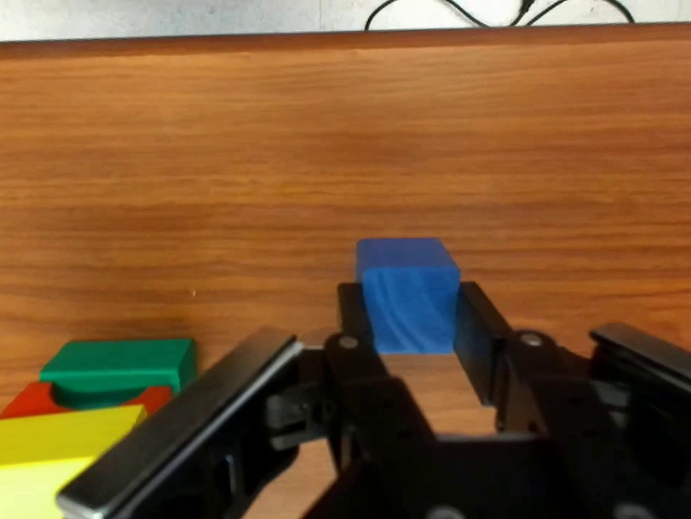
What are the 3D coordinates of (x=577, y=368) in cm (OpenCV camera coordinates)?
(5.4, 2.6, 12.6)

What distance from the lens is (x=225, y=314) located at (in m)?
0.241

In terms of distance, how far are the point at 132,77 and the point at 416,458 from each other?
18.9cm

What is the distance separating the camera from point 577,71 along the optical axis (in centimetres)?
21.2

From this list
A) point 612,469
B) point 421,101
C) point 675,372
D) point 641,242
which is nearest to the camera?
point 612,469

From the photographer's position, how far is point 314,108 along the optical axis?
8.42 inches

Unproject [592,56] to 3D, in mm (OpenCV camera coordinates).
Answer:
(96, -79, 210)

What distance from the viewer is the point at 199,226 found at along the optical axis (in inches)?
8.95

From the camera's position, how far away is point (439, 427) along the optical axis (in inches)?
10.31

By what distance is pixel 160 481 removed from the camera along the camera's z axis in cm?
8.2

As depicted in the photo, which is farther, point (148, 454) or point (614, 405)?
point (614, 405)

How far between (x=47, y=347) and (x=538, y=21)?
3.097ft

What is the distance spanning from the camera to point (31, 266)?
23.1 cm

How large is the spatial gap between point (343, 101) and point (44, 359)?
183 millimetres

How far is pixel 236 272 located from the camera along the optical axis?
23.5cm

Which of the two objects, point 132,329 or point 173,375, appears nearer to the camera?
point 173,375

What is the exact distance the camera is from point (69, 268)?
0.232 meters

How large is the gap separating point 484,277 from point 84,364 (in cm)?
17.7

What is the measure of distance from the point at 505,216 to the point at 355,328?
0.122 metres

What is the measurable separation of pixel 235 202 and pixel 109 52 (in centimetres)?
7.6

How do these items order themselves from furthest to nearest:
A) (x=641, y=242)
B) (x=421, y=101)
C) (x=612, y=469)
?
(x=641, y=242)
(x=421, y=101)
(x=612, y=469)

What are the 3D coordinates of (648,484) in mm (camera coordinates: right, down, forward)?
(43, 32, 77)

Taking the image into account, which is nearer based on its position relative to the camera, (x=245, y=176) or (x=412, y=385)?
(x=245, y=176)
